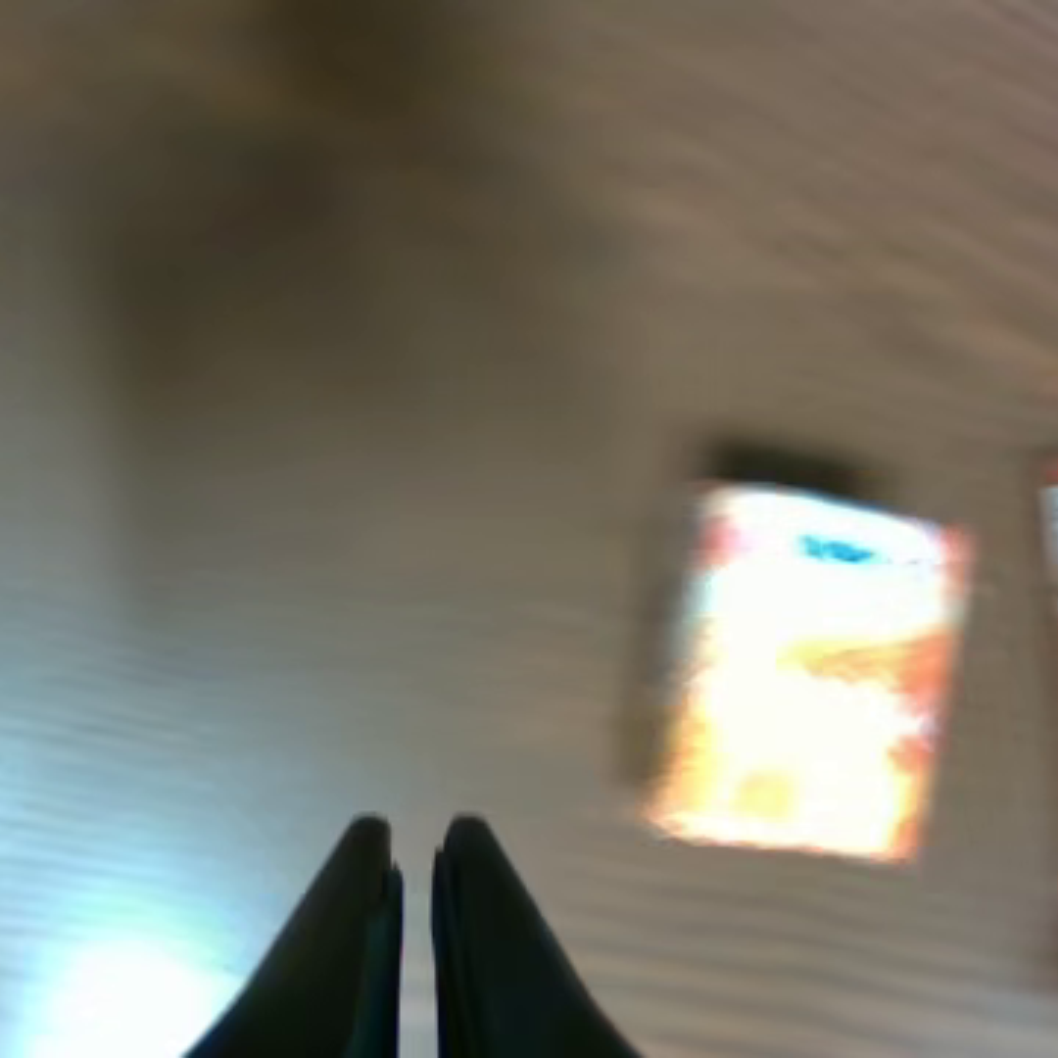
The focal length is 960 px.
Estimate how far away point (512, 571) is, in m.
0.210
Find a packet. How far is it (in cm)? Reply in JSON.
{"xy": [827, 583], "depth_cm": 20.5}
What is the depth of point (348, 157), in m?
0.194
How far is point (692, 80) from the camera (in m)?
0.212
